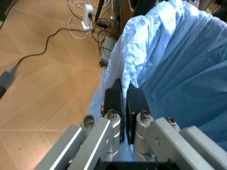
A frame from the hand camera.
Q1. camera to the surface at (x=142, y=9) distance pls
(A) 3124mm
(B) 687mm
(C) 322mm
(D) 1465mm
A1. C

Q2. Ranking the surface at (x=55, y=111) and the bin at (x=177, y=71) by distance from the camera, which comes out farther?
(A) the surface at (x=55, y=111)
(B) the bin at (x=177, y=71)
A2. A

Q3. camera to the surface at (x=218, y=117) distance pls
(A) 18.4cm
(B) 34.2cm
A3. A

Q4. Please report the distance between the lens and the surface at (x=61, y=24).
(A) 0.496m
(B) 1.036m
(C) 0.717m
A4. B

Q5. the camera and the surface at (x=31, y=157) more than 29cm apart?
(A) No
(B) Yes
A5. B

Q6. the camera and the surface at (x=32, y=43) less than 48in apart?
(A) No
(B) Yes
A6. B

